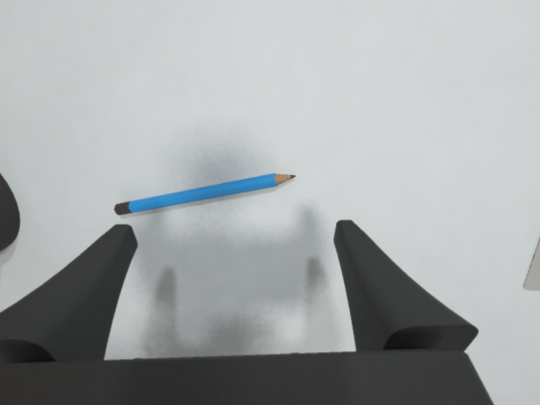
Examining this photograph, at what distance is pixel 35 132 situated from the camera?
7.77 inches

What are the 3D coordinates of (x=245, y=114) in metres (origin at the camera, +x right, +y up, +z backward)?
(-0.013, 0.048, -0.171)

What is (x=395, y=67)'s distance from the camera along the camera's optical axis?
15.1 cm

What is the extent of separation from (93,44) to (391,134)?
0.543 ft

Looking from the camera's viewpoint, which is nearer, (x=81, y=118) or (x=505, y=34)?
(x=505, y=34)

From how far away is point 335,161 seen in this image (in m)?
0.173

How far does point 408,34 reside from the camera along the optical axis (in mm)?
145

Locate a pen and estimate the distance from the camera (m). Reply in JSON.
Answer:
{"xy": [202, 193], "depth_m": 0.186}

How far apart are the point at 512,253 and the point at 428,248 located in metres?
0.045

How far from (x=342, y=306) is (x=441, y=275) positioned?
0.064 m

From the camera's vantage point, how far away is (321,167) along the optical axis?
17.6 cm

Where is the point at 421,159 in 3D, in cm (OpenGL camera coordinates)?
(7.9, 2.3, -16.5)

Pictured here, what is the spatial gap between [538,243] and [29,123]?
0.304 m

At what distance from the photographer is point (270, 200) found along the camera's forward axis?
189 millimetres

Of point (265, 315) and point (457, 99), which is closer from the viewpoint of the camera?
point (457, 99)

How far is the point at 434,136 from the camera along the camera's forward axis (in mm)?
160

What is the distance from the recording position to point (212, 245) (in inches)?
8.21

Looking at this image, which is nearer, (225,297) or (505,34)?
(505,34)
